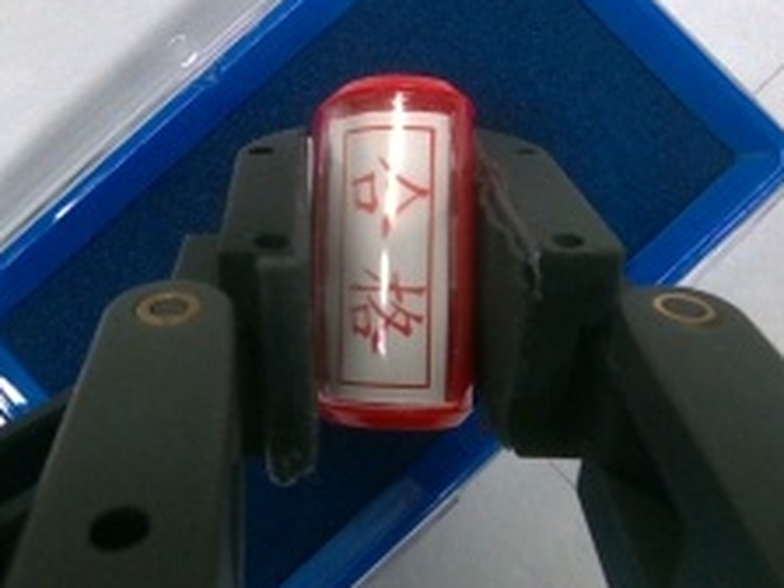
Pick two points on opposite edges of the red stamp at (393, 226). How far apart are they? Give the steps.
Actual size ≈ 4.8 cm
Opposite edges: (390, 74), (399, 428)
Size in the image = √((399 − 390)² + (428 − 74)²) = 354 px
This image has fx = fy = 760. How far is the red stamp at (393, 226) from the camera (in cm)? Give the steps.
Distance = focal length × actual size ÷ size in the image = 760 × 4.8 ÷ 354 = 10.3 cm
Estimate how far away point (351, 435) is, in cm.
12.8
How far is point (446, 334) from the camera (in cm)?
10.2
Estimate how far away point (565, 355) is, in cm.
8.6
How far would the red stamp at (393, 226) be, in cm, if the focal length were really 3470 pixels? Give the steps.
Distance = focal length × actual size ÷ size in the image = 3470 × 4.8 ÷ 354 = 47.1 cm
